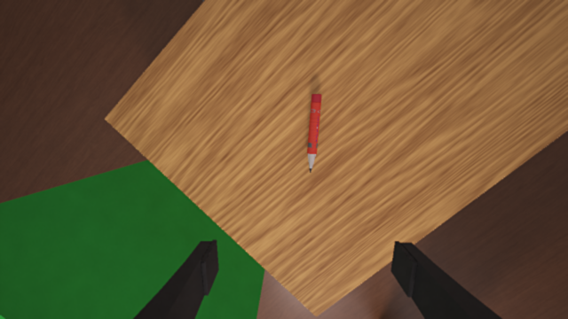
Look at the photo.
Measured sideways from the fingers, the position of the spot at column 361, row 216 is 6 in right.
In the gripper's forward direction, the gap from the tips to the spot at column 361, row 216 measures 12 in.
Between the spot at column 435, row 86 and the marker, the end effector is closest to the marker.
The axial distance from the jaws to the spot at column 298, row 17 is 13 in.
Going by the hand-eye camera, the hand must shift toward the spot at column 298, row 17 up.
